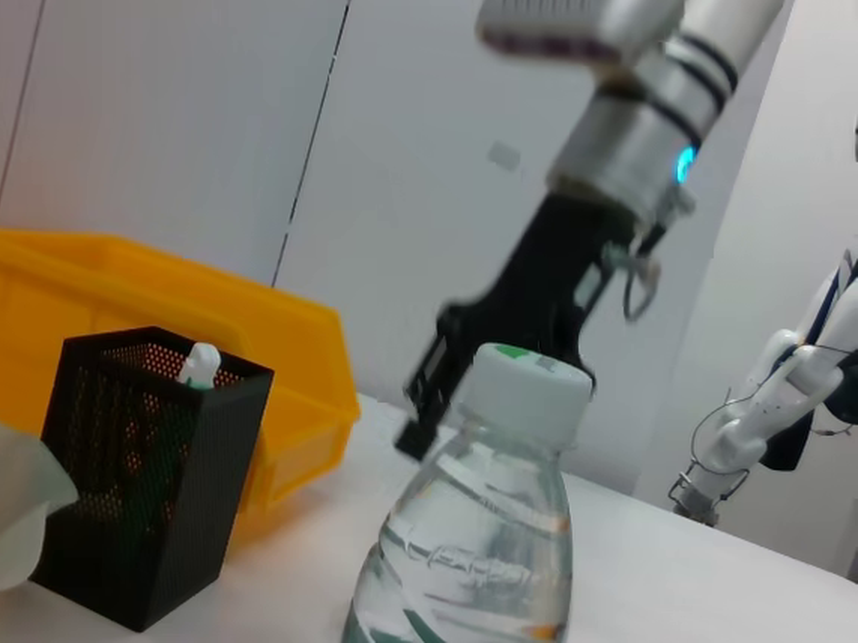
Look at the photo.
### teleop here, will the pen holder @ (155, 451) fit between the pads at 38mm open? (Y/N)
N

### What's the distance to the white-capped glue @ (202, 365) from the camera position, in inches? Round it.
16in

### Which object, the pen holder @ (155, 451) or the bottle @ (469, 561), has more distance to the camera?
the pen holder

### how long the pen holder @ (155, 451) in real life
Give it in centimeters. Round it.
13cm

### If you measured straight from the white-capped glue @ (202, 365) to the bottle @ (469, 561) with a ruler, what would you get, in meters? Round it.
0.20m

